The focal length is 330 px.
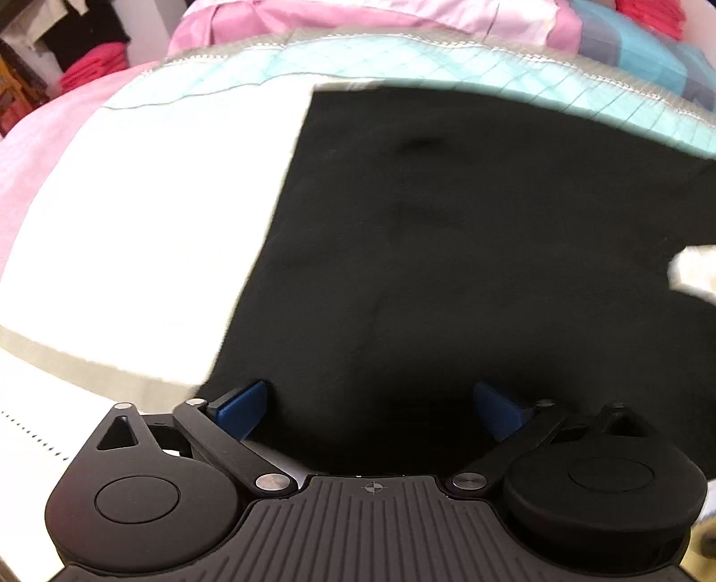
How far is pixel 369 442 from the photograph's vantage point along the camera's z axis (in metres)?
0.137

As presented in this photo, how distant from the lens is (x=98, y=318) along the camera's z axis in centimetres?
18.0

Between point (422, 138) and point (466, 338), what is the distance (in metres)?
0.143

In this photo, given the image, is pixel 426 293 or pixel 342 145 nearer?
pixel 426 293

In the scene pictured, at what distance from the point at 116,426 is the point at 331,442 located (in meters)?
0.091

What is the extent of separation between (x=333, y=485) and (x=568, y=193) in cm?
22.7

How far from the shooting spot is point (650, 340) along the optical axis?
0.146 metres

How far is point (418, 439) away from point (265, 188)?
7.22 inches

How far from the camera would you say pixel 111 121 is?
0.866ft

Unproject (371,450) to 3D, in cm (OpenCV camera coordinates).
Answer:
(0.1, 6.4, 13.5)

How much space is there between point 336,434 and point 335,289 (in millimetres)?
73

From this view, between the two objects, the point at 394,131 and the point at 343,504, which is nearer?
the point at 343,504

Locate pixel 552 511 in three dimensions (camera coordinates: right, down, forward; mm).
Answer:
(32, 37, 44)

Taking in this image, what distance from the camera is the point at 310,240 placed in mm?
187

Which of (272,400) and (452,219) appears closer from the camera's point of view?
(272,400)

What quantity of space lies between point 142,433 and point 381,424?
9.9 cm

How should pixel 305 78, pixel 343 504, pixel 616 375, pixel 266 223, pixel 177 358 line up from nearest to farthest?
pixel 343 504
pixel 616 375
pixel 177 358
pixel 266 223
pixel 305 78

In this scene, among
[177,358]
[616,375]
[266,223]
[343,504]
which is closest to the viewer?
[343,504]

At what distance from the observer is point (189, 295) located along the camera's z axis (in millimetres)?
183

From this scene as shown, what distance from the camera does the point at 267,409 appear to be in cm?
14.3

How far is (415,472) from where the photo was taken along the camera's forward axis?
12.7cm

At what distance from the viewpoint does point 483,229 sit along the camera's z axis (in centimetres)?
18.2

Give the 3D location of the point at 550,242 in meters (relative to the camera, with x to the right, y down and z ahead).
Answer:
(0.109, -0.036, 0.177)
